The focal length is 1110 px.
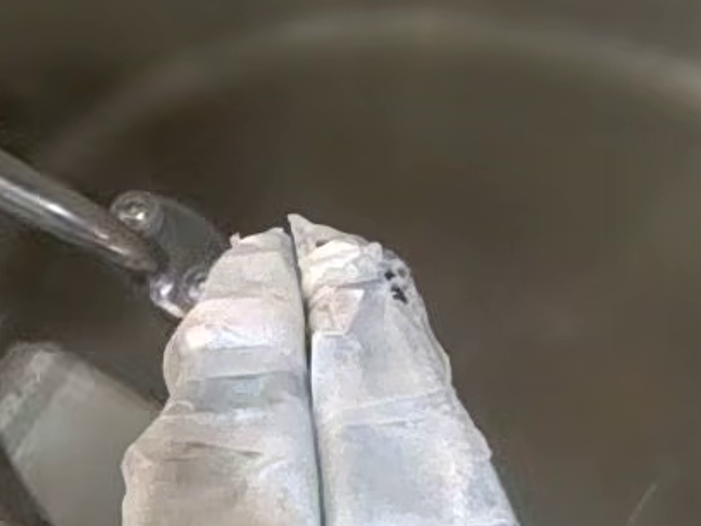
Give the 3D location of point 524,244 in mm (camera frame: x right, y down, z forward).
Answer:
(53, -5, 358)

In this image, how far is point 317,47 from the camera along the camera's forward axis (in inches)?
14.66

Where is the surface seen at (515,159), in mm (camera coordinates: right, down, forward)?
(52, -33, 372)

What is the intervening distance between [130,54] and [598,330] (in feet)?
0.53

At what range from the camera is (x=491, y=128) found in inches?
14.78

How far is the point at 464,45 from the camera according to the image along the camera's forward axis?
382mm

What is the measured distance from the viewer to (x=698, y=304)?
1.133 feet

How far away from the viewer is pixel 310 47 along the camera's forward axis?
371 millimetres

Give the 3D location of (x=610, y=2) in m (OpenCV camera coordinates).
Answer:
(0.083, -0.084, 0.379)

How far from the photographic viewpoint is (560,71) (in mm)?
384

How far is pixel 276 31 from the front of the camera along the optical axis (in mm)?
366

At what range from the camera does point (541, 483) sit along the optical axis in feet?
1.01

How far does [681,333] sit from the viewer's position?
0.34 m
